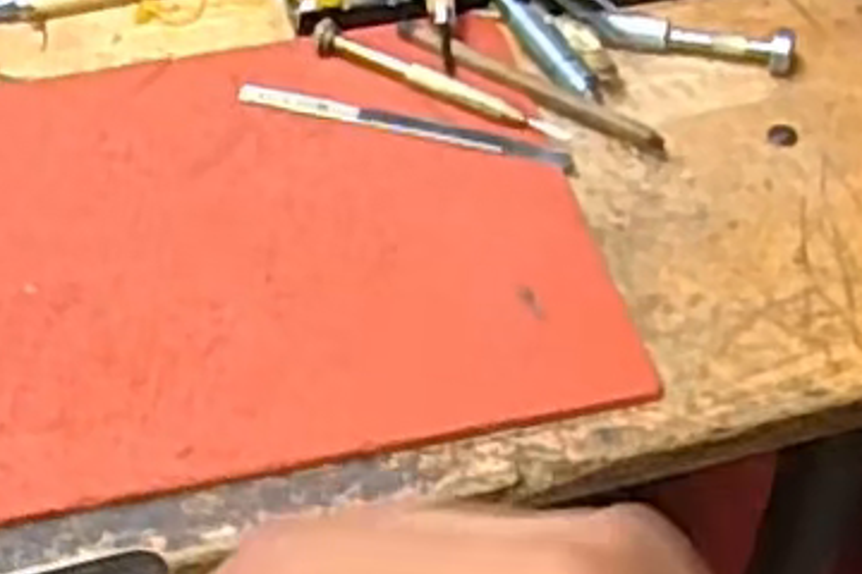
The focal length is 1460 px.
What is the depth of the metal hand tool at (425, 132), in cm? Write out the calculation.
Edge pixels: (238, 90), (571, 161)
True size across the line of sight ~ 12.8 cm
Size in pixels = sqrt((571 - 238)**2 + (161 - 90)**2) = 340 px
Depth = focal length * true size / size in pixels = 1460 * 12.8 / 340 = 55.0 cm
